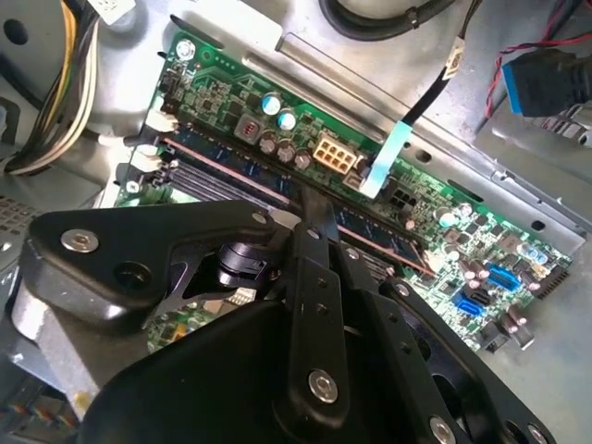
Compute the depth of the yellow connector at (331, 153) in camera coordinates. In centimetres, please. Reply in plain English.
Measured from the camera, the yellow connector at (331, 153) is 16.7 centimetres away.
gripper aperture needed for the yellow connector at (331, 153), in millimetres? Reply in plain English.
The width of the yellow connector at (331, 153) is 12 millimetres.
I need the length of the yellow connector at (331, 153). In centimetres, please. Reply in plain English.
The physical length of the yellow connector at (331, 153) comes to roughly 1.9 centimetres.
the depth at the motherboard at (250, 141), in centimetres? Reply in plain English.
In camera coordinates, the motherboard at (250, 141) has a depth of 16.7 centimetres.
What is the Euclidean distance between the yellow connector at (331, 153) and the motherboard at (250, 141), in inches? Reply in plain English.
Going straight from the yellow connector at (331, 153) to the motherboard at (250, 141) covers 1.5 inches.
